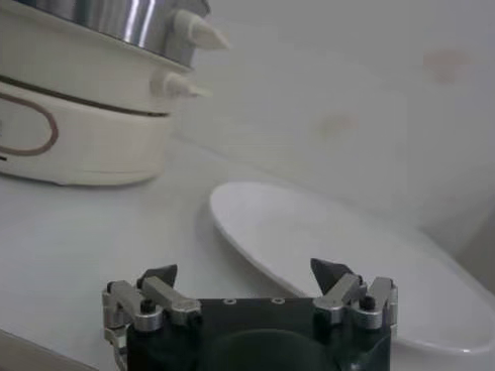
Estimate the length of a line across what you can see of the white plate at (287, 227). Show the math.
Physical size ≈ 29.3 cm
Edge pixels: (211, 196), (492, 325)
Size in the image = √((492 - 211)² + (325 - 196)²) = 309 px
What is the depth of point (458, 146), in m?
0.67
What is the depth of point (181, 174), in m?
0.51
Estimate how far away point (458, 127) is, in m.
0.66
